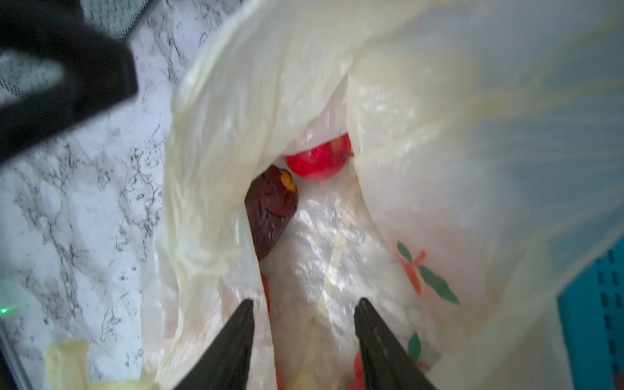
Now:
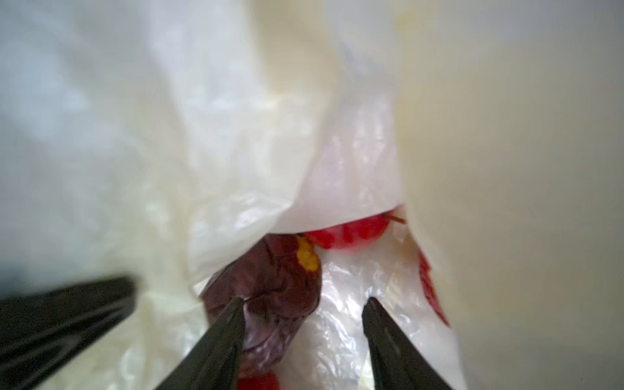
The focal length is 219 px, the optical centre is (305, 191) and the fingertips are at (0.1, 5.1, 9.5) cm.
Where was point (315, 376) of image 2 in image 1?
[293, 278]
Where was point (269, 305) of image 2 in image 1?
[263, 203]
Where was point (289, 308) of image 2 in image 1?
[275, 207]
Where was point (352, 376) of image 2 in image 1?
[320, 276]
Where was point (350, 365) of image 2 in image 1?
[319, 269]
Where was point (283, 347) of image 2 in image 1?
[271, 237]
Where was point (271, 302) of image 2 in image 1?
[264, 201]
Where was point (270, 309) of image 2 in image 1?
[263, 205]
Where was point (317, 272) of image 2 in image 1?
[294, 192]
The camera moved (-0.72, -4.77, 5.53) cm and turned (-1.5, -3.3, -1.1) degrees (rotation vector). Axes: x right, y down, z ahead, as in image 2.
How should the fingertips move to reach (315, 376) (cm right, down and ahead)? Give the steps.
In image 1: (293, 278)
Lens distortion: small
With the camera's turn undone = (293, 278) rotated by (1.5, 3.3, 1.1) degrees = (304, 271)
Shift in y = 271 - 376 = -105 px
Pixels from centre = 271 - 191 = 80 px
Depth = (focal length * move down - pixels from centre * move ahead) / shift = (219 * (-4.77) - 80 * 5.53) / (-105) = (-1044.63 - 442.4) / (-105) = -1487.03 / (-105) = 14.2 cm
Right of the camera ≈ 0.6 cm
Down from the camera ≈ 11.2 cm
Offset = (right, down, depth) - fingertips = (0.6, 11.2, 14.2) - (0.1, 5.1, 9.5) = (0.5, 6.1, 4.7) cm
Would the fingertips close on that exact spot? no
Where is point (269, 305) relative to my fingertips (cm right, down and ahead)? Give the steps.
In image 1: (263, 203)
Lens distortion: small
With the camera's turn undone = (263, 203) rotated by (1.5, 3.3, 1.1) degrees = (276, 196)
Shift in y = 196 - 305 = -109 px
Pixels from centre = 196 - 191 = 5 px
Depth = (focal length * move down - pixels from centre * move ahead) / shift = (219 * (-4.77) - 5 * 5.53) / (-109) = (-1044.63 - 27.65) / (-109) = -1072.28 / (-109) = 9.8 cm
Right of the camera ≈ -1.6 cm
Down from the camera ≈ 4.8 cm
Offset = (right, down, depth) - fingertips = (-1.6, 4.8, 9.8) - (0.1, 5.1, 9.5) = (-1.7, -0.3, 0.3) cm
Would the fingertips close on that exact spot? yes
